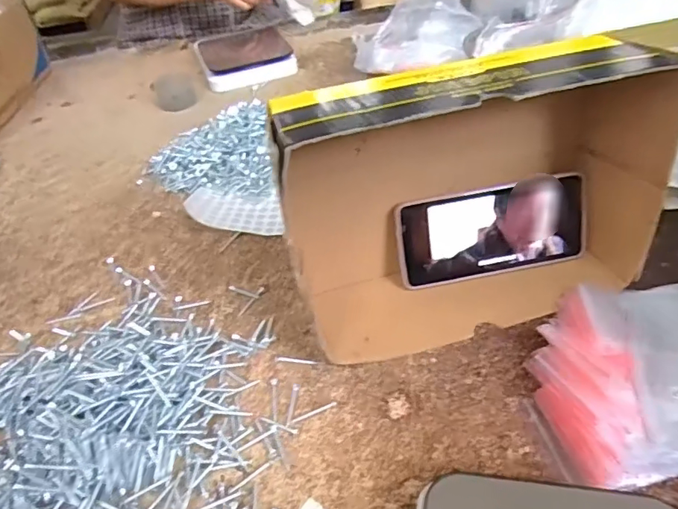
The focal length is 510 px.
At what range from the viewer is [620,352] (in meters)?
0.357

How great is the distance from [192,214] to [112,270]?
97 millimetres

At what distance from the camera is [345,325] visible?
0.421 meters

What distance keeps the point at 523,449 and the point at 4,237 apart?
0.573m

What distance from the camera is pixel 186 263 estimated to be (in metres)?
0.511

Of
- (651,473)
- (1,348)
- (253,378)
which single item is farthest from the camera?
(1,348)

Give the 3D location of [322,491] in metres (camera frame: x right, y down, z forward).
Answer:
(-0.011, 0.153, 0.327)

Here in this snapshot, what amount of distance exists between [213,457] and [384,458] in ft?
0.378

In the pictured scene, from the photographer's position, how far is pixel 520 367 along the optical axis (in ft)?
1.248

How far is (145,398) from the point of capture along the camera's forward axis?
362mm

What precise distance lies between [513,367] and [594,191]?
168 mm

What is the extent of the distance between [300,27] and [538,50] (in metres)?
0.744

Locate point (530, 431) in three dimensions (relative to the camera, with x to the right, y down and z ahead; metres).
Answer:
(0.130, 0.120, 0.342)

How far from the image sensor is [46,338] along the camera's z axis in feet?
1.467

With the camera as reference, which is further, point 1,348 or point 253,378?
point 1,348

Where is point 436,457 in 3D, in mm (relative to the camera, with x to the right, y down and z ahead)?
(65, 135, 336)

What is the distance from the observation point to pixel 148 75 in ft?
2.986

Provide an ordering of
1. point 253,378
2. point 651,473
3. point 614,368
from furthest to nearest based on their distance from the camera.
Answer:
point 253,378
point 614,368
point 651,473

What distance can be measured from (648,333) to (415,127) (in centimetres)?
23.1

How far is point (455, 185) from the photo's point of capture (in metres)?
0.433

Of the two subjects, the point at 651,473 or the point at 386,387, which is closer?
the point at 651,473

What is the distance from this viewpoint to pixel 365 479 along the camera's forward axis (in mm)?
331

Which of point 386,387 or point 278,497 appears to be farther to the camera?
point 386,387
